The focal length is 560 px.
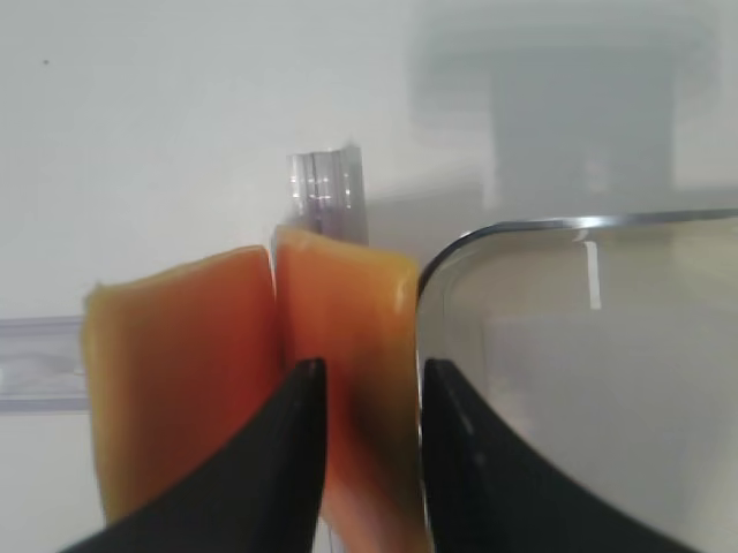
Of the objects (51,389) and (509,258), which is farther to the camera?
(51,389)

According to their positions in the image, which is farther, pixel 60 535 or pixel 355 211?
pixel 60 535

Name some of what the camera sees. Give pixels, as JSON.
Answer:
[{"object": "cheese", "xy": [352, 312]}]

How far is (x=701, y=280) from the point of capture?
0.17 meters

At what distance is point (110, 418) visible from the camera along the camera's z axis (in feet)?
0.32

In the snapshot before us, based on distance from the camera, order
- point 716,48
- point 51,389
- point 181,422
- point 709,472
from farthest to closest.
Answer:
1. point 51,389
2. point 709,472
3. point 716,48
4. point 181,422

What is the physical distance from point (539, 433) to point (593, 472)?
2.1 cm

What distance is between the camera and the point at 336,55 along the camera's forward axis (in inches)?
6.87

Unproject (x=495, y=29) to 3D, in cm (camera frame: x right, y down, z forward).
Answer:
(3.7, -6.5, 16.7)

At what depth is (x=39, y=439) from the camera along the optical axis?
0.21 metres

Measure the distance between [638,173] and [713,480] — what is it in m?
0.10

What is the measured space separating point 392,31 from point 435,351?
10.2 cm

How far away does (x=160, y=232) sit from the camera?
7.53 inches

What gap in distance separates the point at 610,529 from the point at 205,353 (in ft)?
0.29

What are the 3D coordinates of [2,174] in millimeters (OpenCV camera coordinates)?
(-126, -26, 195)

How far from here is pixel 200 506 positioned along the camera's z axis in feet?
0.22

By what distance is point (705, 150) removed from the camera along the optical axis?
0.16 meters

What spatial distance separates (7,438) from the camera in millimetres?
212
